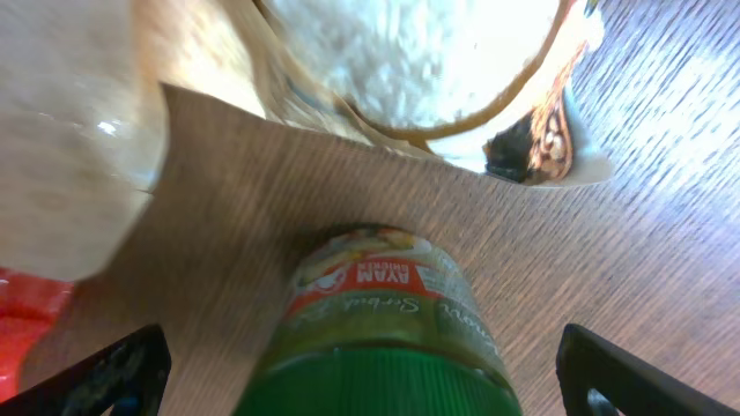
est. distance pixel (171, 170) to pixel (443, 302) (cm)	10
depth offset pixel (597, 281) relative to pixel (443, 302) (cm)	5
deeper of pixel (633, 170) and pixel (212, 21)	pixel (633, 170)
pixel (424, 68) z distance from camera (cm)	7
